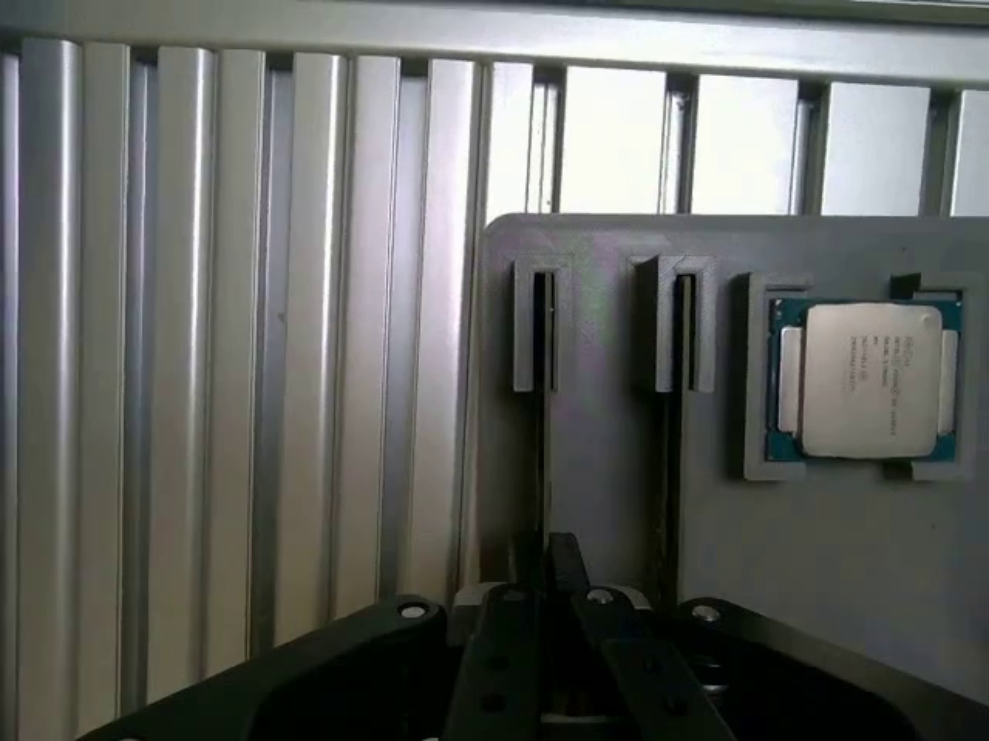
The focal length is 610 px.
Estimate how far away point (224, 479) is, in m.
0.185
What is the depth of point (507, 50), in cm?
17.9
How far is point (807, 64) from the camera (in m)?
0.180
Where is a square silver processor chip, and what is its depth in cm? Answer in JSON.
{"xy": [870, 389], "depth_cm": 16.3}
